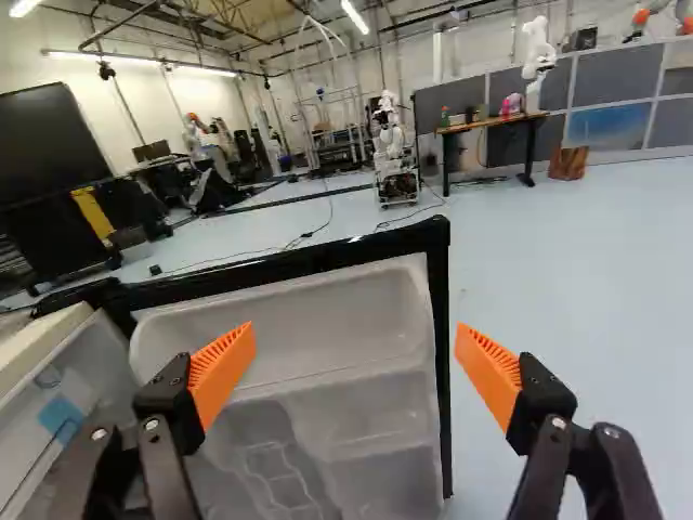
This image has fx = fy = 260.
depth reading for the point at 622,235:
1.69 m
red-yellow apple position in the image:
not in the image
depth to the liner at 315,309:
0.33 m
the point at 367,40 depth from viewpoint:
6.13 m
